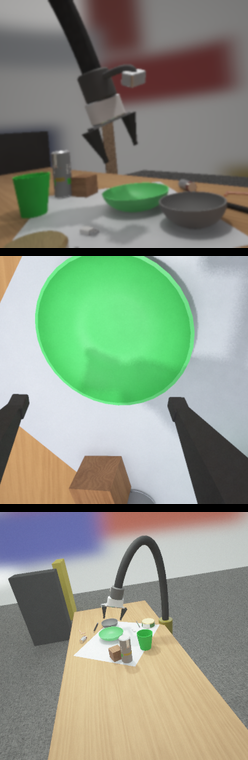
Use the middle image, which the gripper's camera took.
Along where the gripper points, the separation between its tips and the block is 7.6 cm.
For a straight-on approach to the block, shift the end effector 0.1 cm right and 17.9 cm down.
